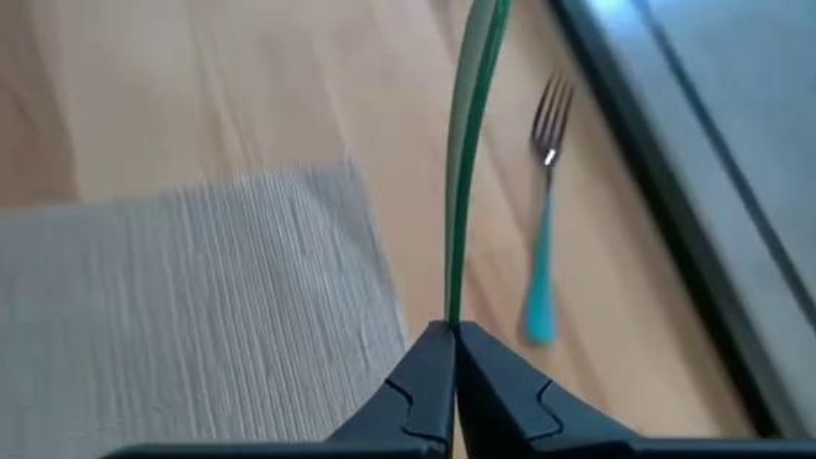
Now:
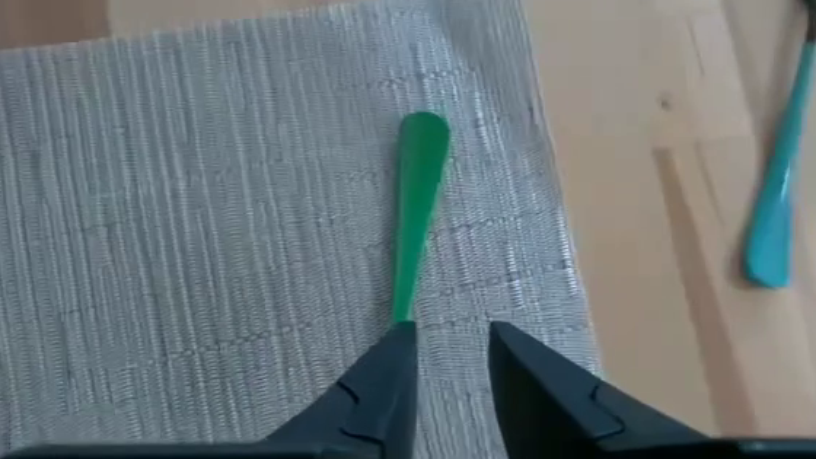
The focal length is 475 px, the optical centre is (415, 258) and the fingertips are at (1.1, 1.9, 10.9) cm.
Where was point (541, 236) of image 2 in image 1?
[384, 320]
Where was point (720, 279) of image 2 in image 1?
[514, 341]
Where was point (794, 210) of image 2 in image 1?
[556, 292]
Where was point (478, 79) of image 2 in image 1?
[336, 218]
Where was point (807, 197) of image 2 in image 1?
[563, 283]
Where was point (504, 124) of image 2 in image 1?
[355, 247]
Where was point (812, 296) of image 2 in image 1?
[576, 346]
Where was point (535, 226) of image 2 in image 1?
[380, 313]
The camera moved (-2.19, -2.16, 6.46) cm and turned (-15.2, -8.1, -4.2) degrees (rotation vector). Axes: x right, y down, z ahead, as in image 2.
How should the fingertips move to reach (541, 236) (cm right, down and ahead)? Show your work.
Match in image 1: (384, 320)
Lens distortion: small
Corrected for the turn = (384, 320) rotated by (15.2, 8.1, 4.2) degrees = (452, 193)
Disparity in x = 452 - 541 = -89 px
Pixels from centre = 452 - 415 = 37 px
Depth = (focal length · move right - pixels from centre · move ahead) / disparity = (475 · (-2.19) - 37 · 6.46) / (-89) = (-1040.25 - 239.02) / (-89) = -1279.27 / (-89) = 14.4 cm
Right of the camera = (x - centre x) · depth / focal length = (541 - 415) · 14.4 / 475 = 3.8 cm
Down from the camera = (y - centre y) · depth / focal length = (236 - 258) · 14.4 / 475 = -0.7 cm
From the fingertips = (right, down, depth) - fingertips = (3.8, -0.7, 14.4) - (1.1, 1.9, 10.9) = (2.7, -2.6, 3.5) cm
Is that point where the fingertips would close? no
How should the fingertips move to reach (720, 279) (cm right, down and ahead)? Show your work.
Match in image 1: (514, 341)
Lens distortion: small
Corrected for the turn = (514, 341) rotated by (15.2, 8.1, 4.2) degrees = (583, 224)
Disparity in x = 583 - 720 = -137 px
Pixels from centre = 583 - 415 = 168 px
Depth = (focal length · move right - pixels from centre · move ahead) / disparity = (475 · (-2.19) - 168 · 6.46) / (-137) = (-1040.25 - 1085.28) / (-137) = -2125.53 / (-137) = 15.5 cm
Right of the camera = (x - centre x) · depth / focal length = (720 - 415) · 15.5 / 475 = 10.0 cm
Down from the camera = (y - centre y) · depth / focal length = (279 - 258) · 15.5 / 475 = 0.7 cm
From the fingertips = (right, down, depth) - fingertips = (10.0, 0.7, 15.5) - (1.1, 1.9, 10.9) = (8.9, -1.2, 4.6) cm
Is that point where the fingertips would close? no
